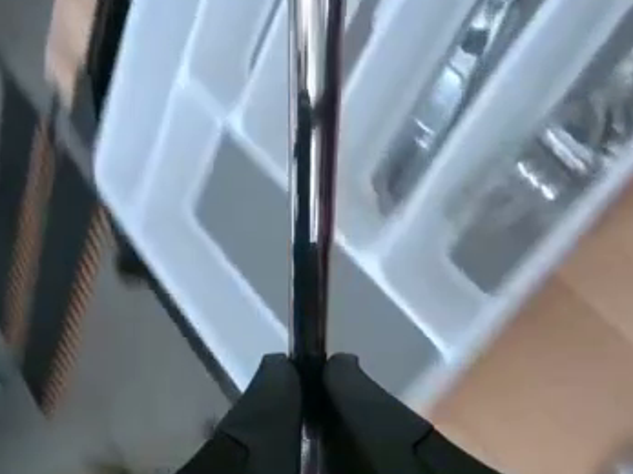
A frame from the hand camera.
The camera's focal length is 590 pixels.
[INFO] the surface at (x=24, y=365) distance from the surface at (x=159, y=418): 1.5 m
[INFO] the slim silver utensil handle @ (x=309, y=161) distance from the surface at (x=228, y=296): 0.3 m
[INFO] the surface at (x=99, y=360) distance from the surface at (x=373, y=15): 2.7 m
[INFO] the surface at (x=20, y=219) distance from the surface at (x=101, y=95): 2.9 m
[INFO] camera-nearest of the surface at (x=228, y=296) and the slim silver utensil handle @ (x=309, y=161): the slim silver utensil handle @ (x=309, y=161)
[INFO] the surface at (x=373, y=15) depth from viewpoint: 0.3 m
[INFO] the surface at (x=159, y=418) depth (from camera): 2.3 m
